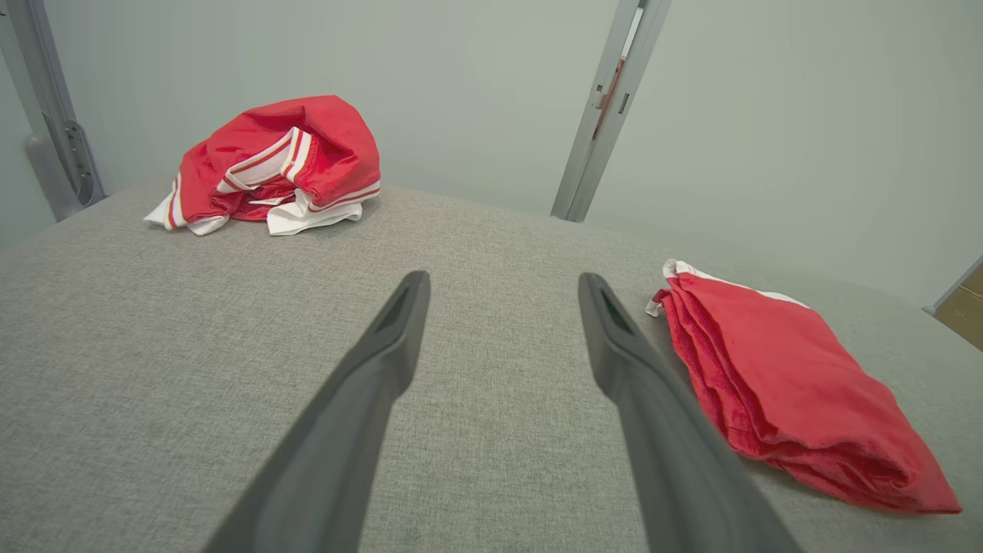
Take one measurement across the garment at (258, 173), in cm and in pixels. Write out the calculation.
Actual size ≈ 18.0 cm
Edges: (169, 193), (376, 148)
Size in the image = √((376 − 169)² + (193 − 148)²) = 212 px
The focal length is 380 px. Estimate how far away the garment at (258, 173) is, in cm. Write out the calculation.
Depth = focal length × actual size ÷ size in the image = 380 × 18.0 ÷ 212 = 32.3 cm
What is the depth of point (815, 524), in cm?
20.0
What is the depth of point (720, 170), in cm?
72.7
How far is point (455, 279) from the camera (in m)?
0.304
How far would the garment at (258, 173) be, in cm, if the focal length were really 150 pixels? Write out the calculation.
Depth = focal length × actual size ÷ size in the image = 150 × 18.0 ÷ 212 = 12.7 cm
